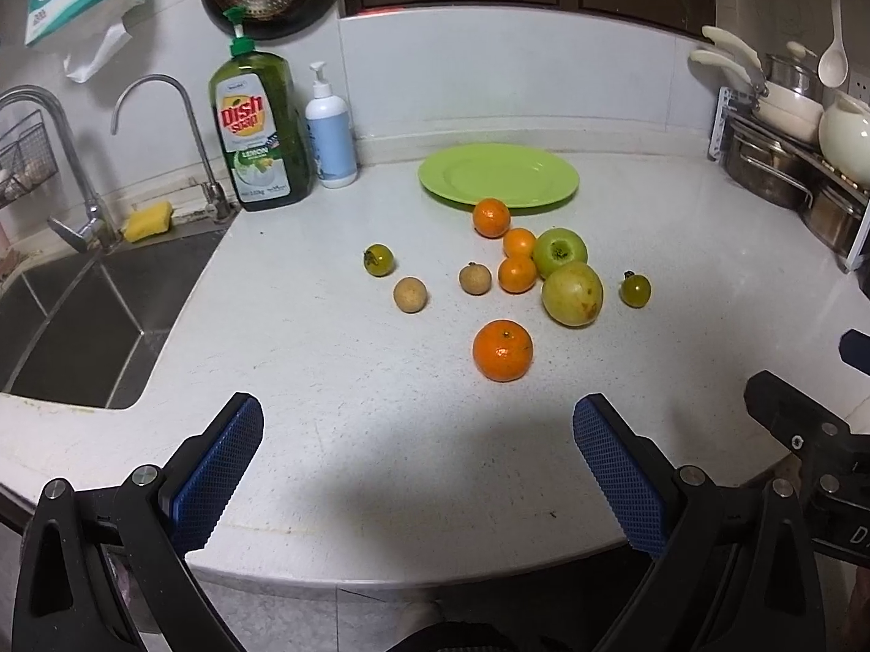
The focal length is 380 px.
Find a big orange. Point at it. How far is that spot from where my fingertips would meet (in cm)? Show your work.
Where the fingertips would meet: at (417, 386), depth: about 13.1 cm
Big orange: at (502, 347), depth: about 24.0 cm
Forward = object depth - fingertip depth = 24.0 - 13.1 = 10.9 cm
Right of the fingertips: about 5.5 cm
Down from the fingertips: about 0.4 cm
Distance = sqrt(forward^2 + right^2 + down^2) = sqrt(10.9^2 + 5.5^2 + 0.4^2) = 12.2 cm
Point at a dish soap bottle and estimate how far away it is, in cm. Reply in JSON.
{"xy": [257, 120], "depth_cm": 42.0}
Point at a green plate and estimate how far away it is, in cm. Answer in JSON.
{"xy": [522, 176], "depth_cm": 50.4}
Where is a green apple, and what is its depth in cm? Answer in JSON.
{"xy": [556, 245], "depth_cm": 30.6}
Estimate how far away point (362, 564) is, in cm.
16.5
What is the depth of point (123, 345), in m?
0.557
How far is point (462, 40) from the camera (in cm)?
48.1
